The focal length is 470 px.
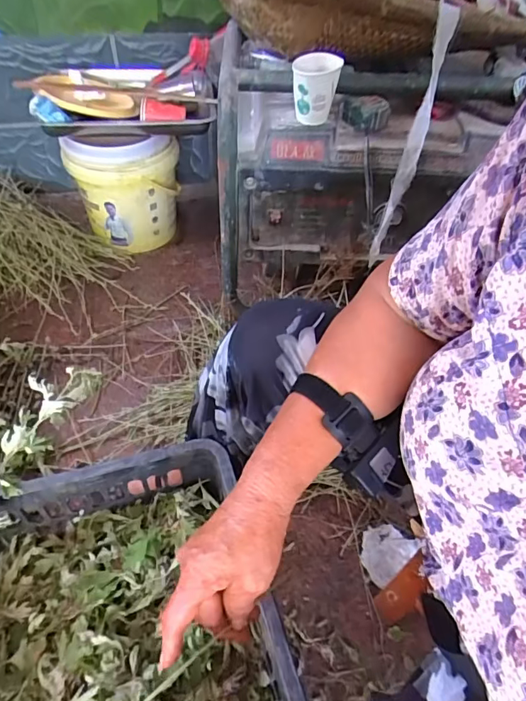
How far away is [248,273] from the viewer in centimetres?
121.0

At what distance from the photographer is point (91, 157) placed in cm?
110.6

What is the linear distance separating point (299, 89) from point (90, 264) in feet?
2.43

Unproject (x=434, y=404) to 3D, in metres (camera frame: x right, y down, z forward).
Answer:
(0.112, 0.035, 0.306)

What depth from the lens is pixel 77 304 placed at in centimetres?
113.9

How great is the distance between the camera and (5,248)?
119.0 cm

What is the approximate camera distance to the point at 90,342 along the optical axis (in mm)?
1060

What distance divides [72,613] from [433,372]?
472mm

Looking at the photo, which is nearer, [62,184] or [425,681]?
[425,681]

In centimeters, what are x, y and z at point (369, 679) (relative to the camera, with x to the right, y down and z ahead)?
(15.0, 46.3, 66.3)

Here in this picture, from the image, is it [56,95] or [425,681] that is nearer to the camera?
[425,681]

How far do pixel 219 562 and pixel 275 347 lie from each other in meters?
0.20

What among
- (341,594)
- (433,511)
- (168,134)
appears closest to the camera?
(433,511)

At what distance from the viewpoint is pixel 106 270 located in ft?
4.06

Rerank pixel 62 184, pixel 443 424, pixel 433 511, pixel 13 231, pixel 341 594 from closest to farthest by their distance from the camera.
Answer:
pixel 443 424 → pixel 433 511 → pixel 341 594 → pixel 13 231 → pixel 62 184

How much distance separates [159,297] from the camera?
1.18 m

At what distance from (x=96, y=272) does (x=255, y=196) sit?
564 mm

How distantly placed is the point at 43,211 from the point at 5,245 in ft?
0.55

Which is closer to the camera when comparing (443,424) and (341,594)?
(443,424)

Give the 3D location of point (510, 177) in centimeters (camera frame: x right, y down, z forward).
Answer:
(13.4, -9.4, 25.6)

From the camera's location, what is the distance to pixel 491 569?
257 mm

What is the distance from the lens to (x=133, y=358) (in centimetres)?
104.7

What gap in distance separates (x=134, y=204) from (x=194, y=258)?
20.6cm
